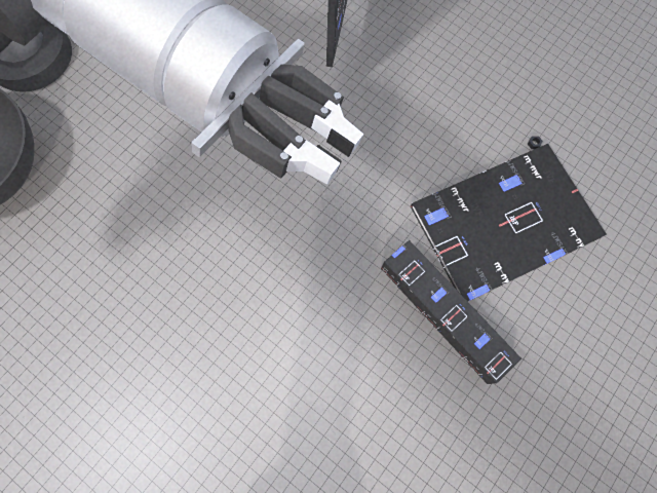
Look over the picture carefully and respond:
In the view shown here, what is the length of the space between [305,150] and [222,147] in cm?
41.5

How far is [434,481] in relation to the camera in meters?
0.567

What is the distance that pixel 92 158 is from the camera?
0.669 m

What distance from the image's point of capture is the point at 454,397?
0.593 m

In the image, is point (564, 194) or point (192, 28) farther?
point (564, 194)

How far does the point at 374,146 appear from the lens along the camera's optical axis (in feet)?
2.242

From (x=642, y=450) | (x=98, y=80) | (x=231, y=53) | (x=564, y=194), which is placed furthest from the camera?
(x=98, y=80)

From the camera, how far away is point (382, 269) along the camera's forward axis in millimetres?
631

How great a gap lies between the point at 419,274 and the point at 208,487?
1.117 feet

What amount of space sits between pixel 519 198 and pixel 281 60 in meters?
0.441

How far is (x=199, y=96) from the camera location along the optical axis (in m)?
0.278

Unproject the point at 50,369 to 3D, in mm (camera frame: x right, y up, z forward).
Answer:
(-329, -145, 591)

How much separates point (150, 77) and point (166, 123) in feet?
1.387

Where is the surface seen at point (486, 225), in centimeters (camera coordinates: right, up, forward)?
(20.2, 2.7, 64.1)

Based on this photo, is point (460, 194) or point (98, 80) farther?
point (98, 80)

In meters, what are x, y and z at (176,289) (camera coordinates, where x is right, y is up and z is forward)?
(-0.190, -0.053, 0.622)

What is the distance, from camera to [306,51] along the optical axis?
2.374 feet

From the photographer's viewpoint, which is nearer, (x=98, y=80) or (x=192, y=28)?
(x=192, y=28)

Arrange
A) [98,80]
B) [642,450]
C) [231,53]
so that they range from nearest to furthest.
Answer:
1. [231,53]
2. [642,450]
3. [98,80]

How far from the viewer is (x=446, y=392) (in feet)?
1.950

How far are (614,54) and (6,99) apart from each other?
2.735ft

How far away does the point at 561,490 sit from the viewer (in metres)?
0.567

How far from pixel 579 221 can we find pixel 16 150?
744 millimetres
